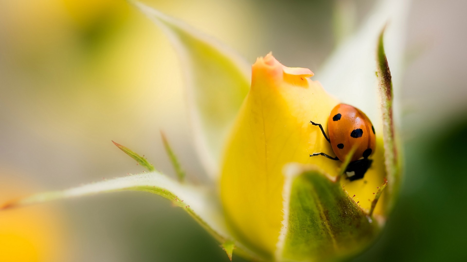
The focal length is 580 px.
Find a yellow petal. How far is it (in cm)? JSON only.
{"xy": [279, 146], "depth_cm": 5.3}
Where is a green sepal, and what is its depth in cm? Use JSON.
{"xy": [320, 218], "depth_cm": 5.3}
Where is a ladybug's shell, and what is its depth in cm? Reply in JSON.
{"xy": [350, 132], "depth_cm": 5.4}
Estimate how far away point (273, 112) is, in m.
0.052
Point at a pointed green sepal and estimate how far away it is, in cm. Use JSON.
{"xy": [387, 118], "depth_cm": 5.2}
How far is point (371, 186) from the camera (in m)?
0.057
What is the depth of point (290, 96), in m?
0.052
